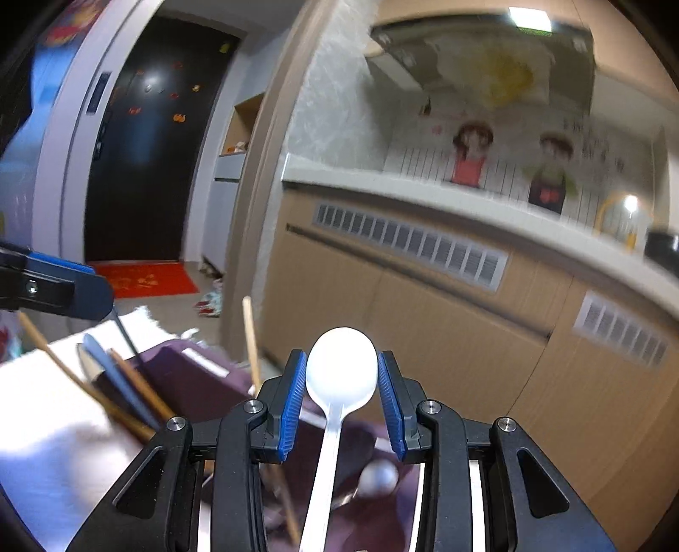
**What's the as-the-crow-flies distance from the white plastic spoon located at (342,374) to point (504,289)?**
about 49.2 centimetres

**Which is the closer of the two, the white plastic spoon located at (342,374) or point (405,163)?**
the white plastic spoon located at (342,374)

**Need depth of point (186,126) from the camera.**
about 157.6 centimetres

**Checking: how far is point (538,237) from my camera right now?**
about 38.8 centimetres

